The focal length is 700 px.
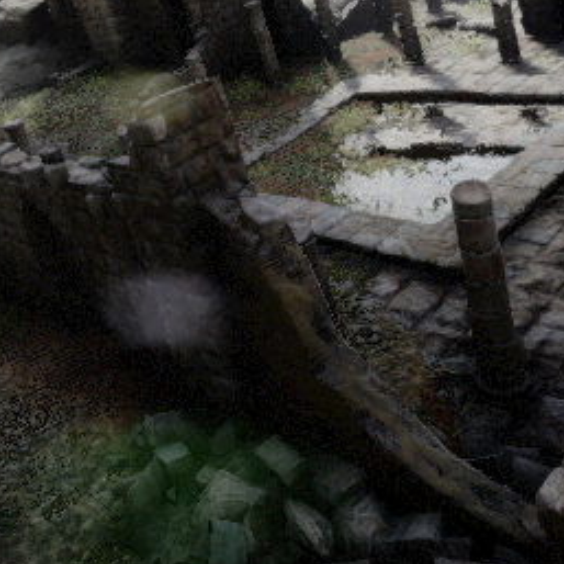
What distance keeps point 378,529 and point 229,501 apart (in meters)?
1.86

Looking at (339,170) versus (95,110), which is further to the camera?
(95,110)

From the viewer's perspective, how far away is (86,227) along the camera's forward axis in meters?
11.4

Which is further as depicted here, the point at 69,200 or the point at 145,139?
the point at 69,200

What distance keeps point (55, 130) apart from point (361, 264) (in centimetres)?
1502

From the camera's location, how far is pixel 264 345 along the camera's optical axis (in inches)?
372

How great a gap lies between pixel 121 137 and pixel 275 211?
14.3m

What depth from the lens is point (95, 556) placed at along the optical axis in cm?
988

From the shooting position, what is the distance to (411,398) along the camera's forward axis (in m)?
11.8

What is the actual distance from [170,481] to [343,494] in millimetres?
2588

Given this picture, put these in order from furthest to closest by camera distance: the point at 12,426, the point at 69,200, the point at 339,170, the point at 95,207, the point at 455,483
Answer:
the point at 339,170
the point at 12,426
the point at 69,200
the point at 95,207
the point at 455,483

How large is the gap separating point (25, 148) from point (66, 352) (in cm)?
765

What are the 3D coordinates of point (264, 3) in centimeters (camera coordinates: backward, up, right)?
(-2811, 1154, -76)

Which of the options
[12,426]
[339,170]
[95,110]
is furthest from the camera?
[95,110]

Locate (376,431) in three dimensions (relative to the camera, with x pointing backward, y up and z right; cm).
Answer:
(-903, -172, 103)

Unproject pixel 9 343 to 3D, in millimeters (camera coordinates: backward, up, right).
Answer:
(-14936, -1349, -6005)

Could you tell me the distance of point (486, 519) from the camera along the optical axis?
27.6 feet

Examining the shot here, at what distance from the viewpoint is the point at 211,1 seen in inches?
1025

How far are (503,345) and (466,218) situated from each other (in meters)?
2.09

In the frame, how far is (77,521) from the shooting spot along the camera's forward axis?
10453mm

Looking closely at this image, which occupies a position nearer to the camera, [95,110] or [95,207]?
[95,207]

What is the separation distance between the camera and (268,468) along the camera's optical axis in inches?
383

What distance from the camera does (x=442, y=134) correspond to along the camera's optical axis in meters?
20.8
